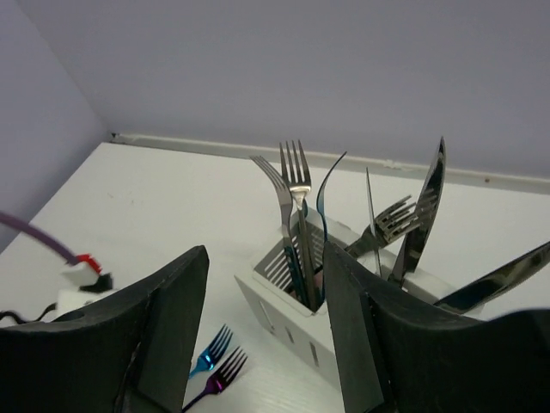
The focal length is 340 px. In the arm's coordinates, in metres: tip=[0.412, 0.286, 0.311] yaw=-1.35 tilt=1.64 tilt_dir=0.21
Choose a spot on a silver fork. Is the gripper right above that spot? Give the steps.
Silver fork: pixel (398, 219)
Spot straight below the gripper: (321, 412)
Offset right in the picture ≈ 0.089 m
Offset up in the picture ≈ 0.102 m
Picture right, in the arm's axes = (cos(yaw), sin(yaw)) = (cos(-1.35), sin(-1.35)) = (0.219, -0.976)
Picture up, in the arm's axes = (-sin(yaw), cos(yaw)) = (0.976, 0.219)
Move = offset right · picture right + offset up · picture up = 0.089 · (0.219, -0.976) + 0.102 · (0.976, 0.219) = (0.119, -0.065) m
Goal = tip + move = (0.412, 0.286) + (0.119, -0.065) = (0.531, 0.221) m
Length of the move = √(0.119² + (-0.065)²) = 0.136 m
Lined up (within 0.02 m)? 0.136 ≥ 0.02, so no
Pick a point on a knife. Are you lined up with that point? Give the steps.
Knife: pixel (499, 281)
Spot straight below the gripper: (321, 412)
Offset right in the picture ≈ 0.148 m
Offset up in the picture ≈ 0.042 m
Picture right, in the arm's axes = (cos(yaw), sin(yaw)) = (cos(-1.35), sin(-1.35)) = (0.219, -0.976)
Picture up, in the arm's axes = (-sin(yaw), cos(yaw)) = (0.976, 0.219)
Move = offset right · picture right + offset up · picture up = 0.148 · (0.219, -0.976) + 0.042 · (0.976, 0.219) = (0.073, -0.135) m
Goal = tip + move = (0.412, 0.286) + (0.073, -0.135) = (0.485, 0.151) m
Length of the move = √(0.073² + (-0.135)²) = 0.153 m
Lined up (within 0.02 m)? 0.153 ≥ 0.02, so no
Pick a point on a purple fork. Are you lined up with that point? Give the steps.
Purple fork: pixel (222, 378)
Spot straight below the gripper: (321, 412)
Offset right in the picture ≈ -0.110 m
Offset up in the picture ≈ 0.038 m
Picture right, in the arm's axes = (cos(yaw), sin(yaw)) = (cos(-1.35), sin(-1.35)) = (0.219, -0.976)
Picture up, in the arm's axes = (-sin(yaw), cos(yaw)) = (0.976, 0.219)
Move = offset right · picture right + offset up · picture up = -0.110 · (0.219, -0.976) + 0.038 · (0.976, 0.219) = (0.013, 0.116) m
Goal = tip + move = (0.412, 0.286) + (0.013, 0.116) = (0.425, 0.402) m
Length of the move = √(0.013² + 0.116²) = 0.117 m
Lined up (within 0.02 m)? 0.117 ≥ 0.02, so no
